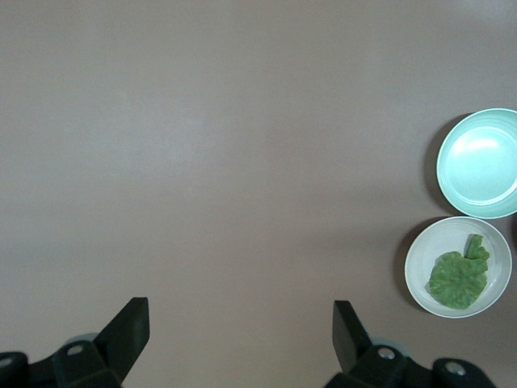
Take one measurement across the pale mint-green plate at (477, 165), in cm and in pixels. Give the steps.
Physical size ≈ 18.8 cm
Edge pixels: (477, 112), (477, 217)
Apparent size = 217 − 112 = 105 px
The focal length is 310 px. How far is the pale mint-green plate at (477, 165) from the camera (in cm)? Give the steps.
Distance from the camera = focal length × physical size / apparent size = 310 × 18.8 / 105 = 55.5 cm
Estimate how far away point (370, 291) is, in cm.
61.6
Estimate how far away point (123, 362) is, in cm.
12.4
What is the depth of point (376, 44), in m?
0.56
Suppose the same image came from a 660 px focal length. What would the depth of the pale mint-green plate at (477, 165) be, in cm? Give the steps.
Distance from the camera = focal length × physical size / apparent size = 660 × 18.8 / 105 = 118.2 cm
